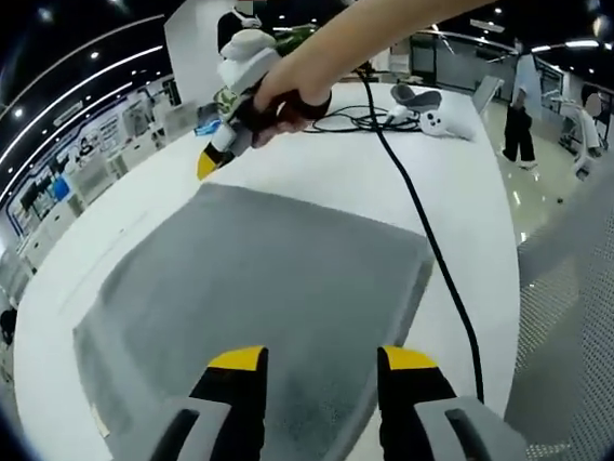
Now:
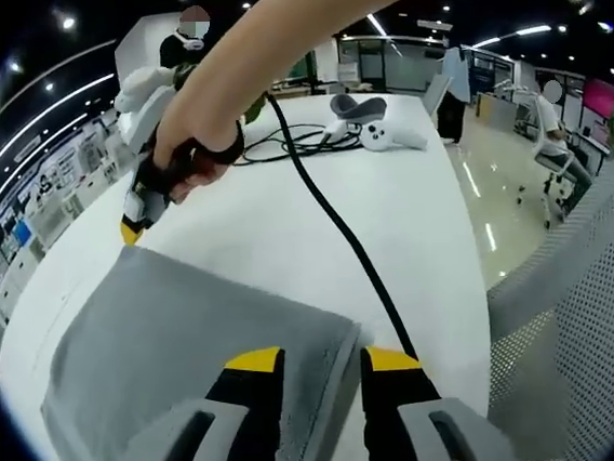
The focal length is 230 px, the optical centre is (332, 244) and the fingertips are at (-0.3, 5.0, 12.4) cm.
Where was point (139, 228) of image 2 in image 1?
[219, 161]
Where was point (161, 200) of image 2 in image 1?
[249, 137]
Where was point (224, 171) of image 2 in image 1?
[306, 126]
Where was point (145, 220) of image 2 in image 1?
[228, 153]
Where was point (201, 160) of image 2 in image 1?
[290, 112]
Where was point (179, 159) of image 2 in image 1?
[274, 108]
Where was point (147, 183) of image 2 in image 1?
[243, 119]
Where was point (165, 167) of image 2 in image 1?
[263, 110]
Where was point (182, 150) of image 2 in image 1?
[278, 100]
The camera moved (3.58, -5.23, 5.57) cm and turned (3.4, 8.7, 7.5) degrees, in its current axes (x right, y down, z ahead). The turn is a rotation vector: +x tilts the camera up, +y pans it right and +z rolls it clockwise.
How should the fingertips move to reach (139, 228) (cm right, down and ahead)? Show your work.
In image 1: (219, 161)
Lens distortion: too large to triangulate
Depth ≈ 18.7 cm
Right of the camera ≈ -21.2 cm
Down from the camera ≈ -1.8 cm
Offset = (right, down, depth) - fingertips = (-21.2, -1.8, 18.7) - (-0.3, 5.0, 12.4) = (-20.9, -6.8, 6.3) cm
If I closed now, would that point be between the fingertips? no
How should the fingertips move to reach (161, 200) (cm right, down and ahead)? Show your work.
In image 1: (249, 137)
Lens distortion: too large to triangulate
Depth ≈ 17.9 cm
Right of the camera ≈ -17.0 cm
Down from the camera ≈ -4.4 cm
Offset = (right, down, depth) - fingertips = (-17.0, -4.4, 17.9) - (-0.3, 5.0, 12.4) = (-16.7, -9.4, 5.5) cm
If I closed now, would that point be between the fingertips? no
